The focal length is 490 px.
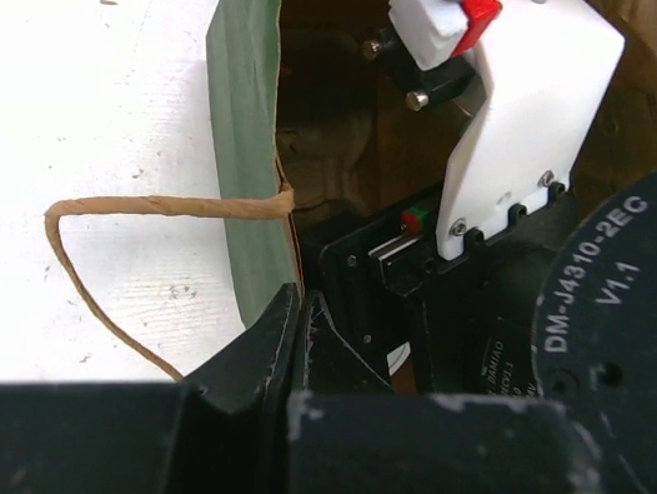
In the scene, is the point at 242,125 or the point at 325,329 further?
the point at 242,125

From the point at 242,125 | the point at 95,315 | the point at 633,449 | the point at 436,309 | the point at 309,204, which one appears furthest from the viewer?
the point at 95,315

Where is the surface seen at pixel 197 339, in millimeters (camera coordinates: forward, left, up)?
(425, 114, -80)

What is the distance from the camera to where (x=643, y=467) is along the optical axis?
6.7cm

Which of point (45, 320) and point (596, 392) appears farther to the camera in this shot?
point (45, 320)

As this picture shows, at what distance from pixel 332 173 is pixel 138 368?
0.232 metres

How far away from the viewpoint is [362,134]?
0.359 meters

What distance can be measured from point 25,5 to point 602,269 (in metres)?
0.417

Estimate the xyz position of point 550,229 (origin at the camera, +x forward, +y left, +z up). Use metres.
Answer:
(0.161, -0.072, 0.006)

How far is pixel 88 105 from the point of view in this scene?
0.370 metres

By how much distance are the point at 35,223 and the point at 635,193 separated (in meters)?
0.399

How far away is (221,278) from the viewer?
0.425 m

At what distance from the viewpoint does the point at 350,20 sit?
0.300m

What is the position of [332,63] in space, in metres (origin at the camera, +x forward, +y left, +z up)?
(0.340, -0.003, 0.128)

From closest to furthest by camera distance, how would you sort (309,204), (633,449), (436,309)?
(633,449)
(436,309)
(309,204)

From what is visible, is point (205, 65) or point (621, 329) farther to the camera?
point (205, 65)

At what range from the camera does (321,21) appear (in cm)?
30.2

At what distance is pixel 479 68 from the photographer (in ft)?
0.386

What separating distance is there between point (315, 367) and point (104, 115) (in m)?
0.357

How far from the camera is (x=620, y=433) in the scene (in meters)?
0.069

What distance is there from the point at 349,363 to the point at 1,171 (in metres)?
0.372

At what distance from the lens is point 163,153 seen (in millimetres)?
394

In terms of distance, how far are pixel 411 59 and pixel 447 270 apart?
0.194 feet
